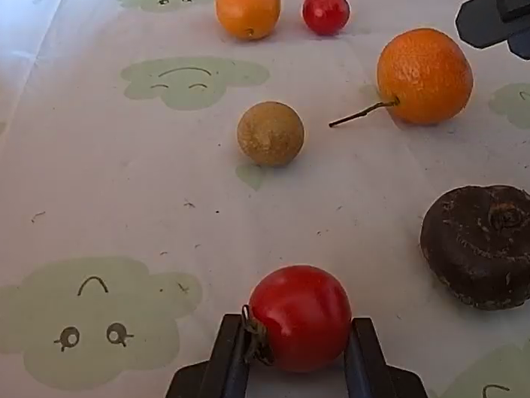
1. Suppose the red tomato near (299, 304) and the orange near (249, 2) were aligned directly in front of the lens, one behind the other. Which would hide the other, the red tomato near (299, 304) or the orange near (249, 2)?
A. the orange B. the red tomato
B.
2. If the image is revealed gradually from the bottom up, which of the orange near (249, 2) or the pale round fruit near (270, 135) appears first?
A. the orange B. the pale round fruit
B.
